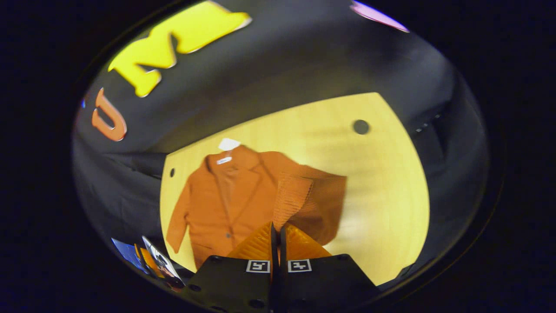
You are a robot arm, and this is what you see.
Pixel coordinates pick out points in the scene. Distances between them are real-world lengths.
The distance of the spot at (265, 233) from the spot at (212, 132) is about 50 cm.
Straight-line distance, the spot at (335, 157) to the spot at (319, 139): 7 cm.
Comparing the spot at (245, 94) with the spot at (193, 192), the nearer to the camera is the spot at (245, 94).
